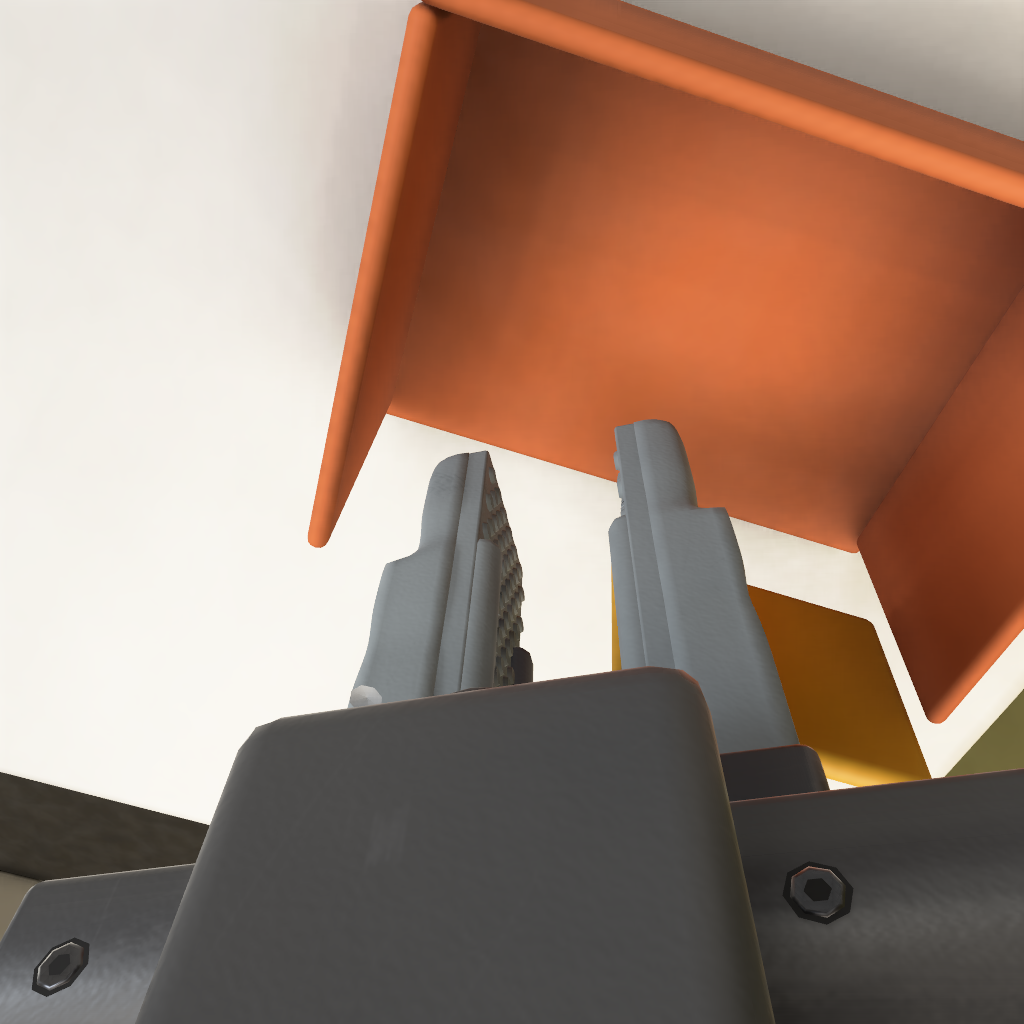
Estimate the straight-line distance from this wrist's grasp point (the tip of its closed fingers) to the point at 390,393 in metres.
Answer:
0.06

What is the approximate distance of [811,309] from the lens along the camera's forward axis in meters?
0.19

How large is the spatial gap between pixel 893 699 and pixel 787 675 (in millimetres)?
24

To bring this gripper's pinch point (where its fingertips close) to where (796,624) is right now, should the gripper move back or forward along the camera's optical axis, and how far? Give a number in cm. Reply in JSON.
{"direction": "forward", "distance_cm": 3.4}

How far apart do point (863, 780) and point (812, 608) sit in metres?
0.05

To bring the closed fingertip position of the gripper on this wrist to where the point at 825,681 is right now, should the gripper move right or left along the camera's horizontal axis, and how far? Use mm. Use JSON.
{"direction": "right", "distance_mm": 54}

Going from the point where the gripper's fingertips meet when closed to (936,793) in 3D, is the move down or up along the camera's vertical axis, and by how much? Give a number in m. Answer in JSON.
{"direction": "down", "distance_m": 0.023}

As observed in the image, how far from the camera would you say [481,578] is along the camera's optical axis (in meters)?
0.12

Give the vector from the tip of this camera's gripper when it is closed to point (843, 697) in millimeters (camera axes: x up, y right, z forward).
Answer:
(-39, 57, 18)

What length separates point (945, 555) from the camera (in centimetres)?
18.3

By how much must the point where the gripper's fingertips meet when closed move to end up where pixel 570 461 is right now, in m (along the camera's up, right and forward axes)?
(0.011, 0.005, 0.061)

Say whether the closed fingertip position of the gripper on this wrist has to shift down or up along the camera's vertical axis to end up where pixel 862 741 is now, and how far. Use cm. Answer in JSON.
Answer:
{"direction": "down", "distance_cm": 4.5}

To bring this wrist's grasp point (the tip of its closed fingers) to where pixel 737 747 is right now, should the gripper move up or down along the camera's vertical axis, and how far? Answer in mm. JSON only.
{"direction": "down", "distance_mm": 25}

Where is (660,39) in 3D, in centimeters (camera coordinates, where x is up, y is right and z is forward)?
(6.6, 2.1, 12.3)

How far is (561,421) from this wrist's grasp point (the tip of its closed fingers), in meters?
0.06

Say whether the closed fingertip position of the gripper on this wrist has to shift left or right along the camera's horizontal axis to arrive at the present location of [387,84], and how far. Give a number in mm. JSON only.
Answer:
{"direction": "left", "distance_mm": 35}

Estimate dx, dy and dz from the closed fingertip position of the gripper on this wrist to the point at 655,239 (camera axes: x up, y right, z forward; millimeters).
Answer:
(56, 21, 28)

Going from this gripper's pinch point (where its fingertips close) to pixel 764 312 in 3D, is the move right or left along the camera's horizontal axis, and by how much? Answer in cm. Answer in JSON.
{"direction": "right", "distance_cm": 4.6}

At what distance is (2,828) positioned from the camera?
162.9 centimetres
